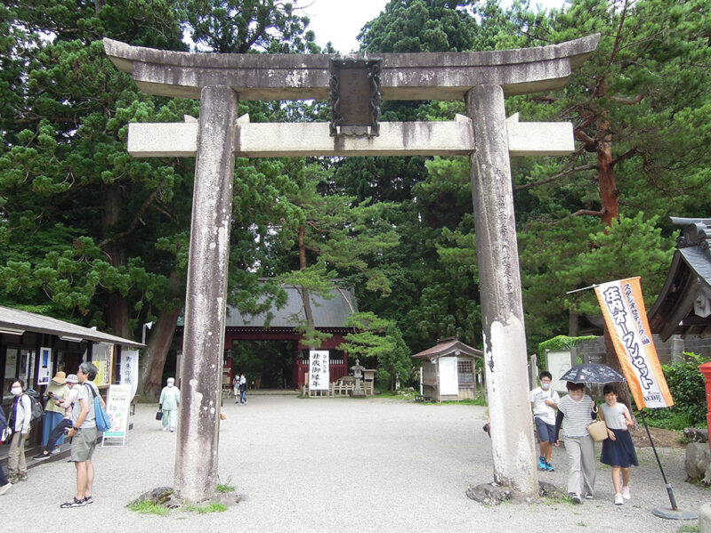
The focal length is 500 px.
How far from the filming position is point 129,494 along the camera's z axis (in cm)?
603

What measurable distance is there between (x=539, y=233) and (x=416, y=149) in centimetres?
620

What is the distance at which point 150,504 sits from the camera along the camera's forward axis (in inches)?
212

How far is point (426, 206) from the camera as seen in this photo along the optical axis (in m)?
28.2

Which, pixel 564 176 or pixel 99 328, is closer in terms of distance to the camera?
pixel 564 176

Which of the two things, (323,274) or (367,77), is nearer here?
(367,77)

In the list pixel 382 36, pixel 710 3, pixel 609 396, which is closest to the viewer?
pixel 609 396

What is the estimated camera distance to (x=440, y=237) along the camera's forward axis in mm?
26207

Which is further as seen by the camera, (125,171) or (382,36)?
(382,36)

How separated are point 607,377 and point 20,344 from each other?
8.66 meters

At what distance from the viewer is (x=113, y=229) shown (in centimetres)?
1721

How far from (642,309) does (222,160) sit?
17.5 ft

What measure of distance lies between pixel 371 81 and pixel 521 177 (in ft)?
45.2

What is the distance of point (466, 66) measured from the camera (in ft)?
21.2

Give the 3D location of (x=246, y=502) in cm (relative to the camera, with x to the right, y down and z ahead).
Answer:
(-124, 267, 564)

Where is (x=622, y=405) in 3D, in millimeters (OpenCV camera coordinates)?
(3075, 1598, 5726)

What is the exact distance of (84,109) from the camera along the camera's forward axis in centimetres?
1610

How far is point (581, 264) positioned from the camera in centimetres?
975

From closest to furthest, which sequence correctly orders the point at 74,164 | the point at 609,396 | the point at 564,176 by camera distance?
the point at 609,396
the point at 564,176
the point at 74,164

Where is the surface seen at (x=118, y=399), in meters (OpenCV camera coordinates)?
(-4.52, 2.55, 9.48)

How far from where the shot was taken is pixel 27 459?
8027 millimetres

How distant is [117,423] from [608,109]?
11.4 m

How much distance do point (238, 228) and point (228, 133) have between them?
14.6 meters
